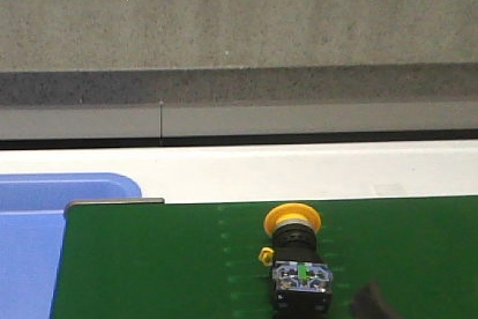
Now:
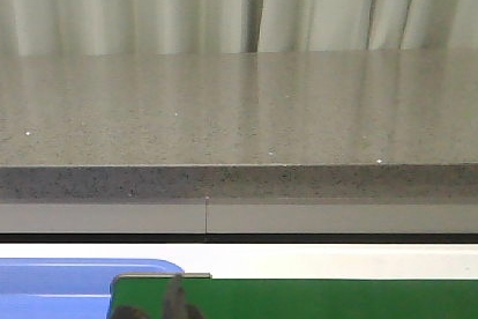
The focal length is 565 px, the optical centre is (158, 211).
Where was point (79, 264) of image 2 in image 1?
[31, 180]
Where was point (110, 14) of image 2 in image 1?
out of view
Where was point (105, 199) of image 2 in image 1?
[55, 105]
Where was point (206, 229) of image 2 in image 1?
[161, 133]
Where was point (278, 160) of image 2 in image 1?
[235, 60]
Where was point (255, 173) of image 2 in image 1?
[211, 77]
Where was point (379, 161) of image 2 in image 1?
[336, 61]
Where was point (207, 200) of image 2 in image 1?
[161, 105]
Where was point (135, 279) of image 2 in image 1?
[89, 205]
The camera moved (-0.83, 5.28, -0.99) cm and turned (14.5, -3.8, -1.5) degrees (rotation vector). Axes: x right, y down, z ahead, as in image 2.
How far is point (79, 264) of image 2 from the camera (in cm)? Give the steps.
Same point in image 1: (31, 180)
Lens distortion: small
Without the rotation = (31, 180) rotated by (-14.5, 3.8, 1.5) degrees = (67, 321)
Shift in y = 321 - 264 = 57 px
Pixels from centre = 321 - 211 = 110 px
Depth = (focal length * move down - pixels from centre * move ahead) / shift = (565 * 5.28 - 110 * (-0.99)) / 57 = (2983.2 - (-108.9)) / 57 = 3092.1 / 57 = 54.2 cm
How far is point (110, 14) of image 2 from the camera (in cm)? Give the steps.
Same point in image 1: out of view, so can't triangulate
Estimated depth ≈ 112.4 cm
